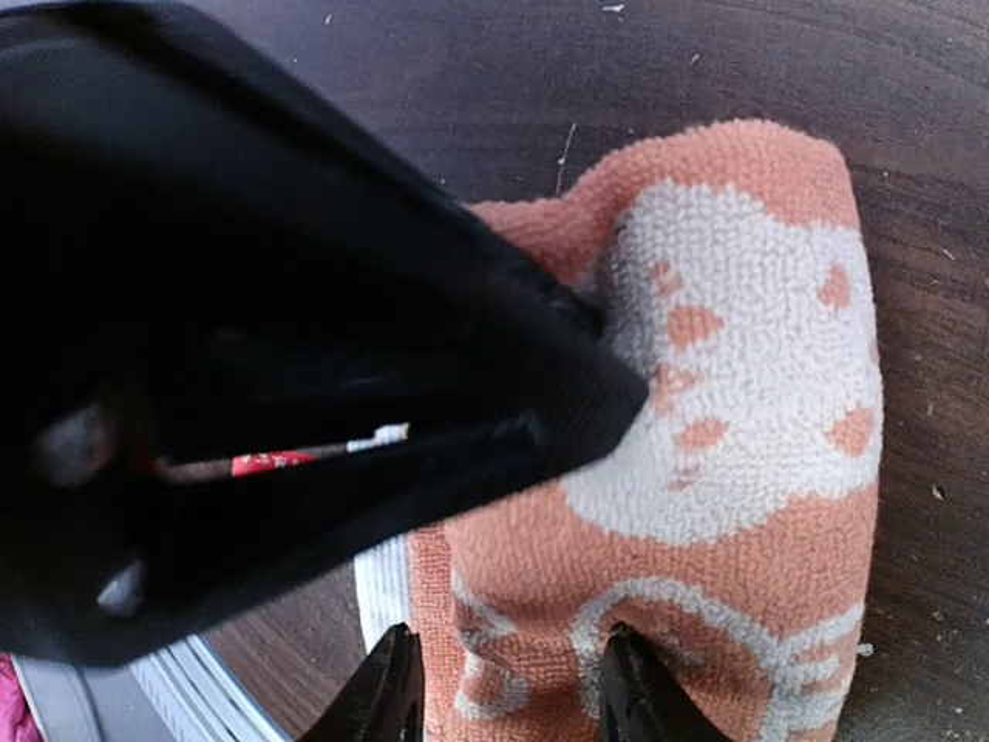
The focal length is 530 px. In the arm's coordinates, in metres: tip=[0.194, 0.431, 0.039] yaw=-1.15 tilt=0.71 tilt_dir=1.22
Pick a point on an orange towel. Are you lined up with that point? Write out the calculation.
Orange towel: pixel (719, 534)
Spot straight below the gripper: (510, 648)
Error right in the picture ≈ 0.040 m
Error up in the picture ≈ 0.029 m
Picture right, in the arm's axes = (cos(yaw), sin(yaw)) = (cos(-1.15), sin(-1.15)) = (0.408, -0.913)
Picture up, in the arm's axes = (-sin(yaw), cos(yaw)) = (0.913, 0.408)
Move = error right × picture right + error up × picture up = 0.040 × (0.408, -0.913) + 0.029 × (0.913, 0.408) = (0.043, -0.025) m
New position = tip + move = (0.194, 0.431) + (0.043, -0.025) = (0.237, 0.406) m
Length of the move = √(0.043² + (-0.025)²) = 0.050 m
Lined up (within 0.02 m)? 0.050 ≥ 0.02, so no
